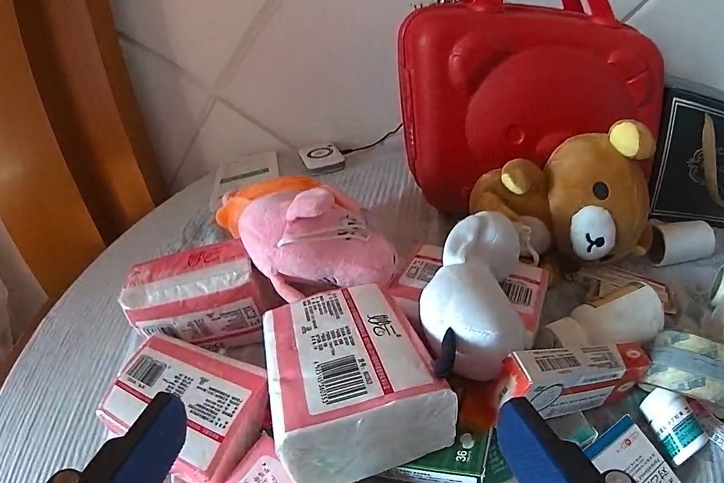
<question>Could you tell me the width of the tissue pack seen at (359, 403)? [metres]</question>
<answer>About 0.08 metres</answer>
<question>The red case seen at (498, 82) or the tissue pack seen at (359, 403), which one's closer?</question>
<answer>The tissue pack</answer>
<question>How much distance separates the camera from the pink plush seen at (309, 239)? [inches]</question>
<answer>About 10 inches</answer>
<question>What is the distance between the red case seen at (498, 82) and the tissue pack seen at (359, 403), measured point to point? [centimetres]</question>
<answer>About 30 centimetres</answer>
